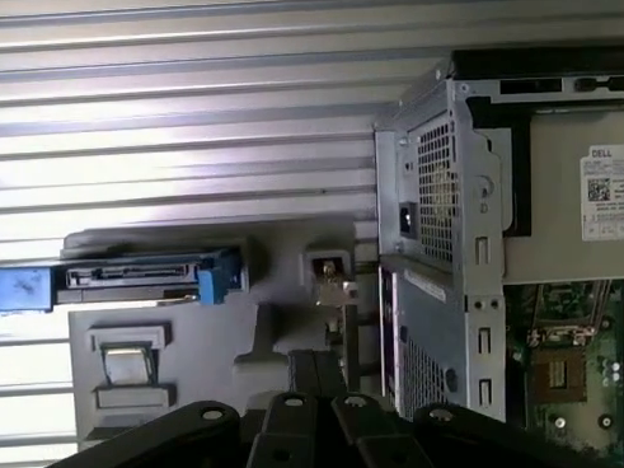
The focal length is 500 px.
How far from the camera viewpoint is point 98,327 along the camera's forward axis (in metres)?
0.36

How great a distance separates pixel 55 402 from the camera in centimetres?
37.1

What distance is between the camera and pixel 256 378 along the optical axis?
23.8cm

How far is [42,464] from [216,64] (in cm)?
33.5

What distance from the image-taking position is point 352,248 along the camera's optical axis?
380 millimetres

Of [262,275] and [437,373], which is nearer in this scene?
[437,373]

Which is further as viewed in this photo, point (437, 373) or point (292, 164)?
point (292, 164)

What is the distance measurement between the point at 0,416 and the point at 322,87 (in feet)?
1.15

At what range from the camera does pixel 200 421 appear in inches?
4.13

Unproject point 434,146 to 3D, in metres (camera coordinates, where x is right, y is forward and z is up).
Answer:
(0.068, 0.285, 0.049)

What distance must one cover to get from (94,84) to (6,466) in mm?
301

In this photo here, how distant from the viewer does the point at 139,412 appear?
1.184 feet

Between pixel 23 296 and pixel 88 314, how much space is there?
0.16m

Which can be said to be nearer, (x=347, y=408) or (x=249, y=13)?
(x=347, y=408)

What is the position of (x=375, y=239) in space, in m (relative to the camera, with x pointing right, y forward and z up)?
(0.047, 0.383, -0.004)

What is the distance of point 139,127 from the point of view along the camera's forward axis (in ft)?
1.20

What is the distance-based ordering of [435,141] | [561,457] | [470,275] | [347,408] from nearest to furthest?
1. [561,457]
2. [347,408]
3. [470,275]
4. [435,141]

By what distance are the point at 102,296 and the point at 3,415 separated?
23.5 cm

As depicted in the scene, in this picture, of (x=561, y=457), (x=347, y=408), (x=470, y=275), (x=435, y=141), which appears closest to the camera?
(x=561, y=457)

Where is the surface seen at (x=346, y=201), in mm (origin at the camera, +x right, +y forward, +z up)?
(25, 380, 24)

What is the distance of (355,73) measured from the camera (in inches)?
14.75

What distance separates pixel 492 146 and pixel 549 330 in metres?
0.22

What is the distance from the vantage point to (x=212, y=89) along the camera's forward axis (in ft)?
1.21
